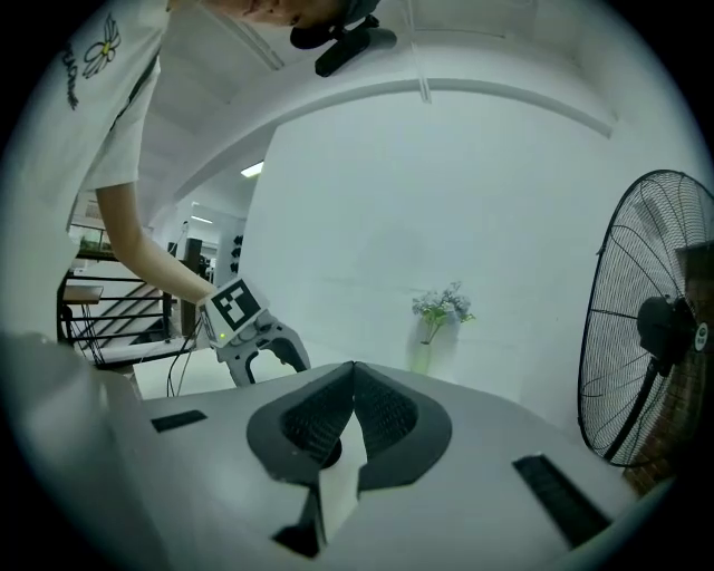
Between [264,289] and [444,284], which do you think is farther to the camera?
[264,289]

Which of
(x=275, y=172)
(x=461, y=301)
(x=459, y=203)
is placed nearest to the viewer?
(x=461, y=301)

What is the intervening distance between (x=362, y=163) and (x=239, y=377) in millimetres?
853

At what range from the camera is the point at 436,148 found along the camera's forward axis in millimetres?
572

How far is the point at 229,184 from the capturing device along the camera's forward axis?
1.778 m

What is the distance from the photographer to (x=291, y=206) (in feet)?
2.582

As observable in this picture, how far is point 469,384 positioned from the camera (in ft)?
1.561

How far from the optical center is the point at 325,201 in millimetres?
723

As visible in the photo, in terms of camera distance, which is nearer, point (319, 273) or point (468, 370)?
point (468, 370)

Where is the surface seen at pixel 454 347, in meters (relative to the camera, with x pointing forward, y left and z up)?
(0.508, -0.331, -0.228)

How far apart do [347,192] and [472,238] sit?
1.759 feet

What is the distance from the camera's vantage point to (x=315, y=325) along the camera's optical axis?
2.247ft

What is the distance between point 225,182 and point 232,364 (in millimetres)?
2604

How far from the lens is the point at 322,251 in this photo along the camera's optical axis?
0.703 meters

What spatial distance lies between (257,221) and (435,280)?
3.206ft

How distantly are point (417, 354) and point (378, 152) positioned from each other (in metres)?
0.853

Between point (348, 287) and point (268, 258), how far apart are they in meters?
0.476

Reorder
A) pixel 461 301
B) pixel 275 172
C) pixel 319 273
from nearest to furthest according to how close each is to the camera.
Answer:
1. pixel 461 301
2. pixel 319 273
3. pixel 275 172

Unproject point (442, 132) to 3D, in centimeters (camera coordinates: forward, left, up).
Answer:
(56.4, -38.1, 67.0)

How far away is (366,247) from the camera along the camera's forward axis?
642 mm

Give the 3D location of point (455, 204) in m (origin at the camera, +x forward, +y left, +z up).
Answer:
(0.543, -0.364, 0.283)

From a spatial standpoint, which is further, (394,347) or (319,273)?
(319,273)

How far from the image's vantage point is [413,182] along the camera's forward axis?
23.61 inches
